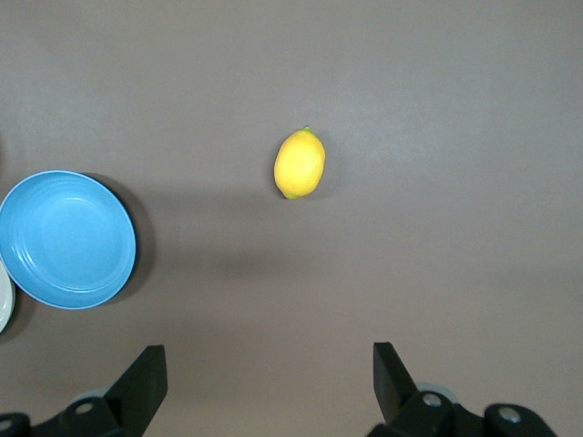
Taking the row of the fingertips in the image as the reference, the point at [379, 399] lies below it.
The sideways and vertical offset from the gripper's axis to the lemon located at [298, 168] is 19 mm right and 90 mm up.
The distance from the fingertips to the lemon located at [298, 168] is 291 mm.
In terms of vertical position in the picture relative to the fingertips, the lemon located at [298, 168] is further up.
